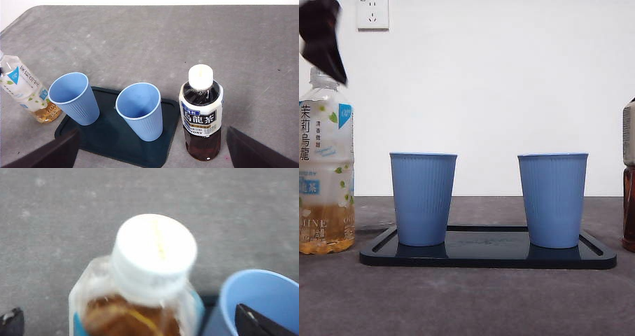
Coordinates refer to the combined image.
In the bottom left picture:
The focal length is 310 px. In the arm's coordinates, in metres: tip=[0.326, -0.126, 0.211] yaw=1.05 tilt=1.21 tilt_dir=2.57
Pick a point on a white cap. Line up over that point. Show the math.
White cap: pixel (154, 249)
Going straight down, the gripper lands at: (131, 319)
Offset right in the picture ~ 0.005 m
Offset up in the picture ~ 0.010 m
Picture right, in the arm's axes = (cos(yaw), sin(yaw)) = (cos(1.05), sin(1.05)) = (0.498, 0.867)
Picture up, in the arm's axes = (-sin(yaw), cos(yaw)) = (-0.867, 0.498)
Move = offset right * picture right + offset up * picture up = 0.005 * (0.498, 0.867) + 0.010 * (-0.867, 0.498) = (-0.006, 0.009) m
Target = tip + move = (0.326, -0.126) + (-0.006, 0.009) = (0.320, -0.117) m
Distance to move = sqrt((-0.006)**2 + 0.009**2) = 0.011 m
Already lined up (within 0.02 m)? 0.011 < 0.02, so yes
